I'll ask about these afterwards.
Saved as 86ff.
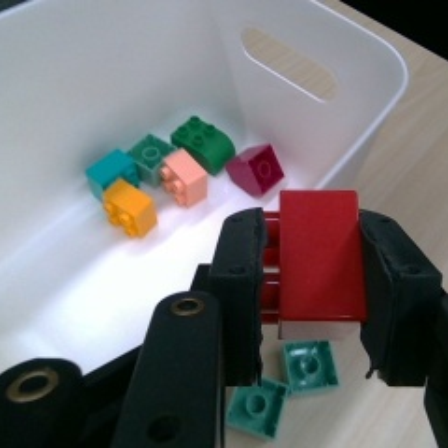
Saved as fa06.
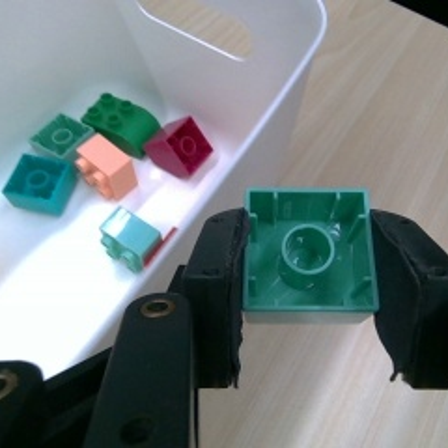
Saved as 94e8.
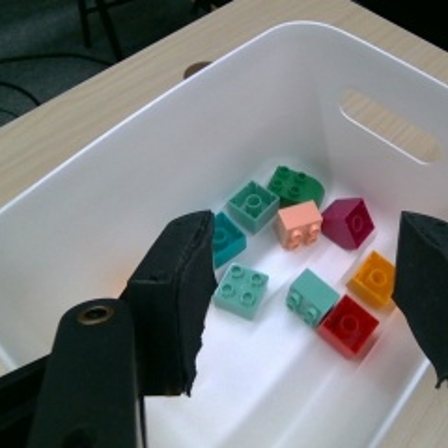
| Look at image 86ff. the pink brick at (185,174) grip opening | 4 centimetres |
